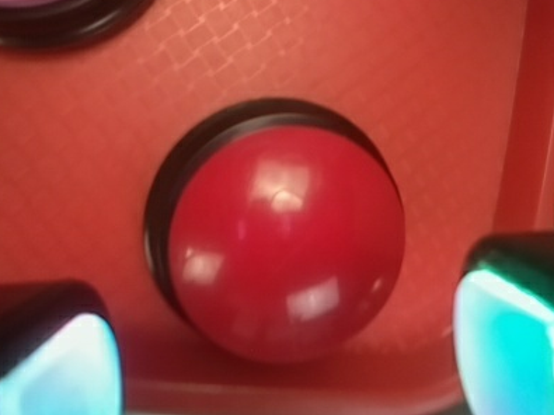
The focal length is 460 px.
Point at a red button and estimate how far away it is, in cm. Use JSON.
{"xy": [286, 237], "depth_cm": 13.0}
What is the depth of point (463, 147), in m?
0.180
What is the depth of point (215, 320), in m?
0.130
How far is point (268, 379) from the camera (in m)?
0.160
